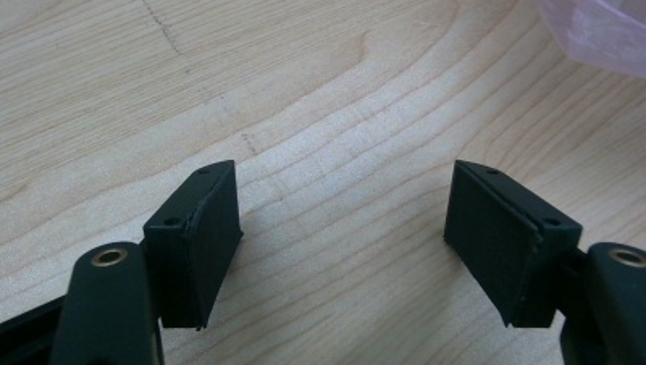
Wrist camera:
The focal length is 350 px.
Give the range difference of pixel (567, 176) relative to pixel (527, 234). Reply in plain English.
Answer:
The camera's distance to pixel (567, 176) is greater than its distance to pixel (527, 234) by 5.1 cm.
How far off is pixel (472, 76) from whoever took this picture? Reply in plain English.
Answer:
Judging by eye, pixel (472, 76) is 13.7 cm from the camera.
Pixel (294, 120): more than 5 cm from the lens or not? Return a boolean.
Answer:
true
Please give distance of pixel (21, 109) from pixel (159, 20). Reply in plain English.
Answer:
The Euclidean distance from pixel (21, 109) to pixel (159, 20) measures 6.3 cm.
